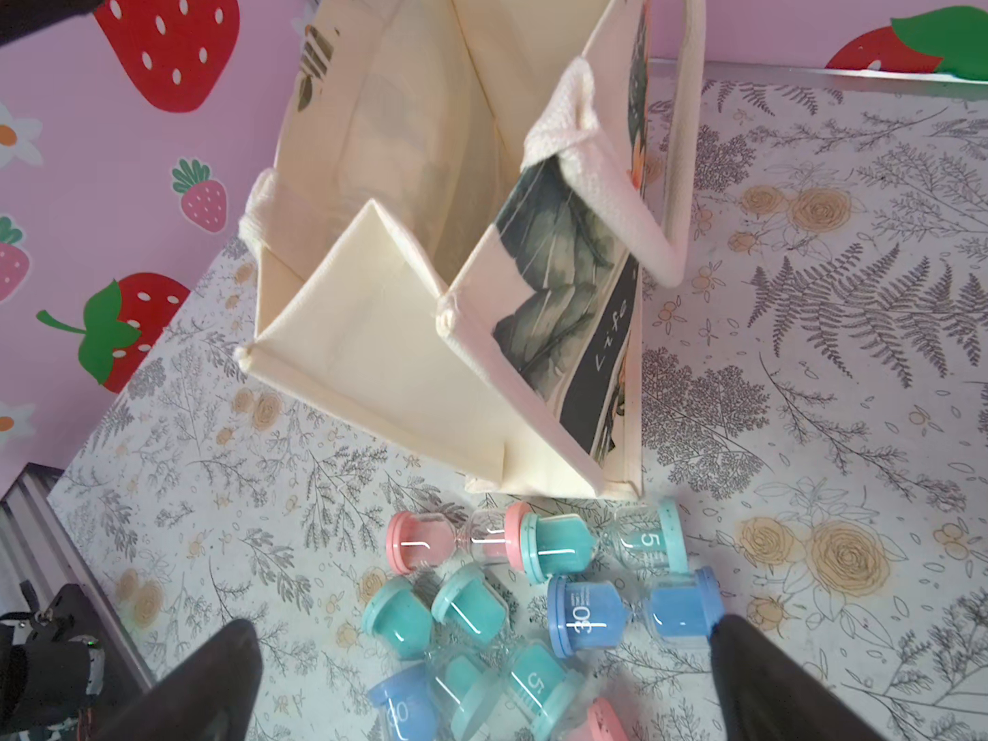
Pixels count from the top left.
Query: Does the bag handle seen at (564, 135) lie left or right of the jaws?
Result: right
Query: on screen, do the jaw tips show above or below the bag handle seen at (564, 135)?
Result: below
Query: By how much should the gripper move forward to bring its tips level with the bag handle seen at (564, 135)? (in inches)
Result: 3.7
